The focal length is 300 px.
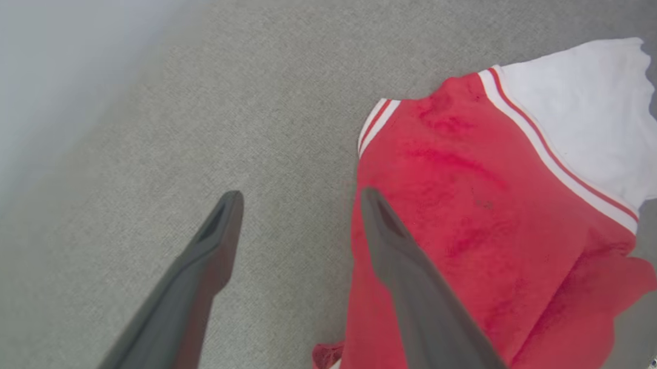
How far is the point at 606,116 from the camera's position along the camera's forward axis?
23.2 cm

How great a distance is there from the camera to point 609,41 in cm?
24.1

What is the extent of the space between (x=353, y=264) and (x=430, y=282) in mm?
161

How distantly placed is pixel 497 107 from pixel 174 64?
29.4 centimetres

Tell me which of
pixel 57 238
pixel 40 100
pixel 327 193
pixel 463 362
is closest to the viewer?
pixel 463 362

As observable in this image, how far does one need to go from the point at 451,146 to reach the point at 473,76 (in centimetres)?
6.3

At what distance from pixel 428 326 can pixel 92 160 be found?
1.111 feet

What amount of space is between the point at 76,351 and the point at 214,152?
211 millimetres

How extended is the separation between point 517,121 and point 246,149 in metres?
0.214

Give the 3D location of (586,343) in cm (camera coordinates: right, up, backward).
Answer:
(14.5, -9.0, -16.6)

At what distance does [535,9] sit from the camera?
0.248m

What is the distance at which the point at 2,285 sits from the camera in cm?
26.8

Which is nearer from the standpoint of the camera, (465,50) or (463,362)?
(463,362)

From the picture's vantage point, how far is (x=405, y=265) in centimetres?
7.7

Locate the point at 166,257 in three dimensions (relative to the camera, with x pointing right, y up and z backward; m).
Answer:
(-0.137, -0.062, -0.244)

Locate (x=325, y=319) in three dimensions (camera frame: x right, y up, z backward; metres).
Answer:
(-0.002, -0.101, -0.224)

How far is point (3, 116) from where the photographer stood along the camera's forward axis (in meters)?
0.339

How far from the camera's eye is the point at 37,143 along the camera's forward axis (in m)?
0.396

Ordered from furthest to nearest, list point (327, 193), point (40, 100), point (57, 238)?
point (40, 100)
point (57, 238)
point (327, 193)

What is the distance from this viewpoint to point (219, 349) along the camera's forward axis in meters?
0.227

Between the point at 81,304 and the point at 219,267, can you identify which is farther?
the point at 81,304

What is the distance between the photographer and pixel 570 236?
19.1cm

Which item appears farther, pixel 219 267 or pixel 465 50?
pixel 465 50
